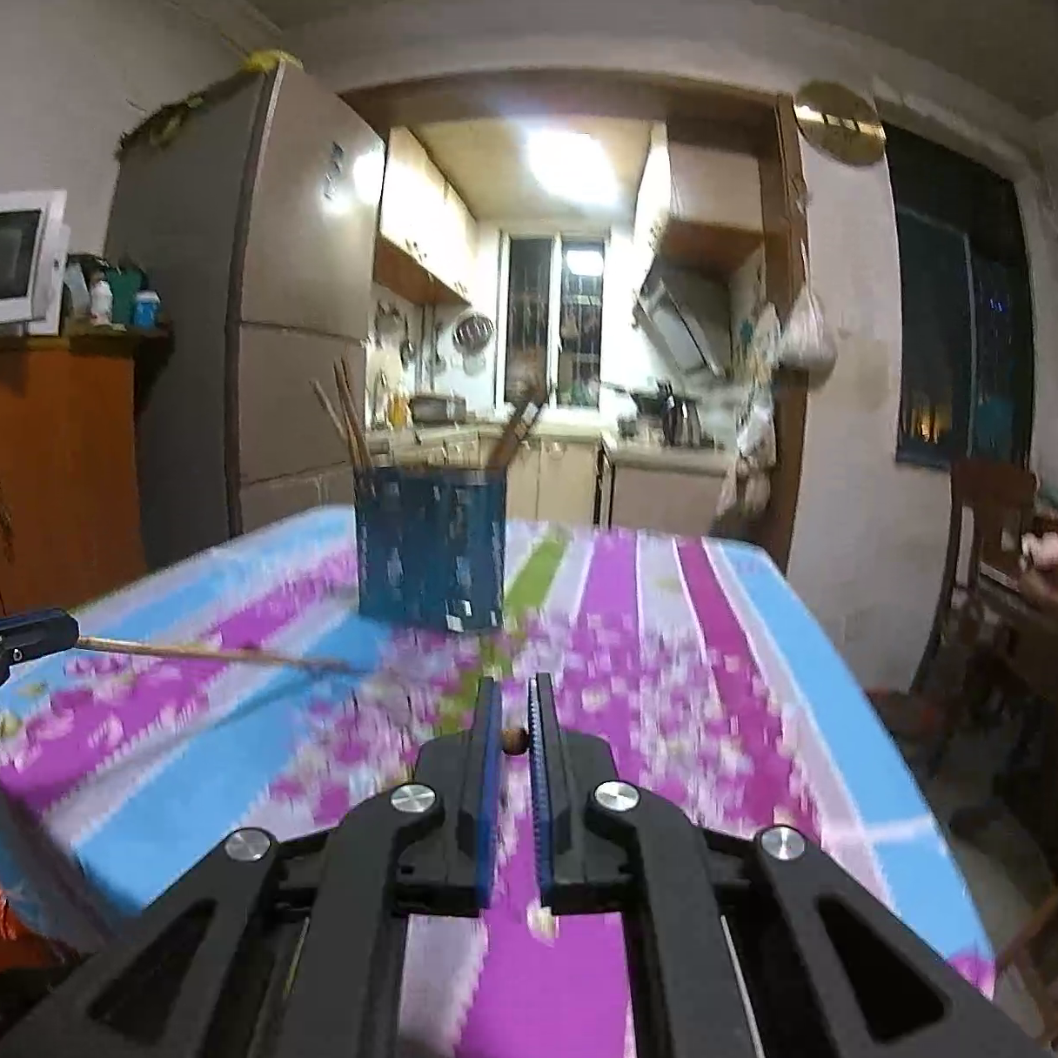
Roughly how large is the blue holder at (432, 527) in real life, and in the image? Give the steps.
Actual span ≈ 14.0 cm
Edges: (427, 628), (430, 468)
Span in pixels = √((430 − 427)² + (628 − 468)²) = 160 px
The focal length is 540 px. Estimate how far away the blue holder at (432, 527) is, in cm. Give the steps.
Depth = focal length × actual span / span in pixels = 540 × 14.0 / 160 = 47.2 cm
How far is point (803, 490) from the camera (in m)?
1.463
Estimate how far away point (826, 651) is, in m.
0.449
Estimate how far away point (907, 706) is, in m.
1.413
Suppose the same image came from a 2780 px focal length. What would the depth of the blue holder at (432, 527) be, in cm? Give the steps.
Depth = focal length × actual span / span in pixels = 2780 × 14.0 / 160 = 243.2 cm
